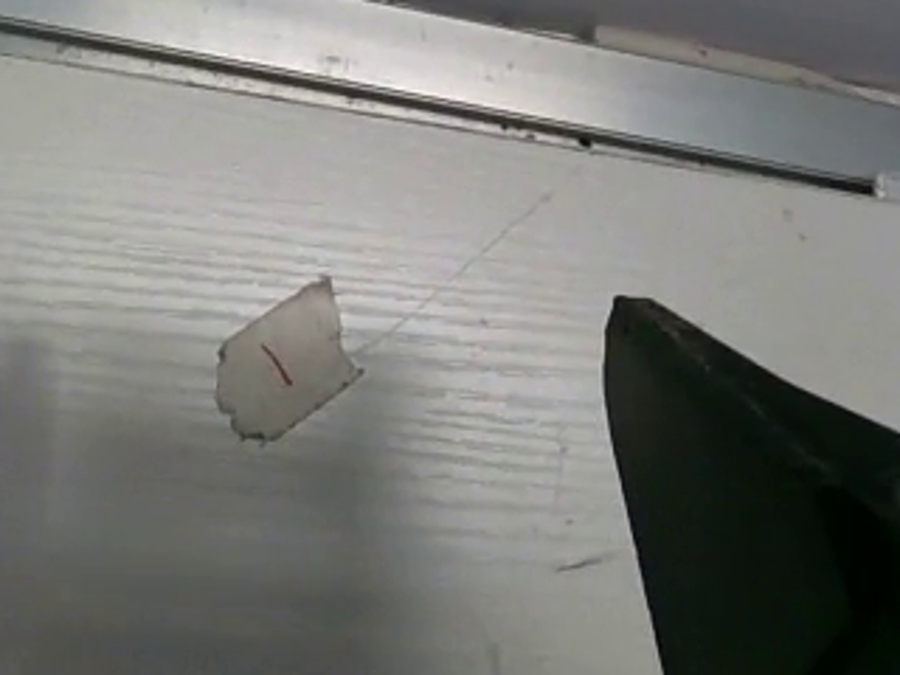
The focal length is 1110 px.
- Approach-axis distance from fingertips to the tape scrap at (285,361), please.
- 3 centimetres in the pointing direction.
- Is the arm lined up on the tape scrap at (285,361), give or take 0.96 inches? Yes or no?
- no
